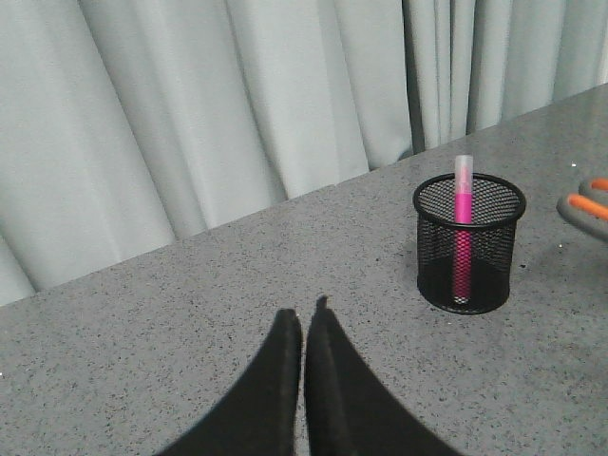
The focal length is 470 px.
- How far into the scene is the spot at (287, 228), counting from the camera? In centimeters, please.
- 56.2cm.
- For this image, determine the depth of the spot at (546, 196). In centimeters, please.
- 55.4cm.
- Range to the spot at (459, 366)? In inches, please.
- 14.4in.
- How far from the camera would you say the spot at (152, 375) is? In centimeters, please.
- 39.6cm.
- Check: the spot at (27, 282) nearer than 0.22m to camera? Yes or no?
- No.
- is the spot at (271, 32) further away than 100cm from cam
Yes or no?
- No.
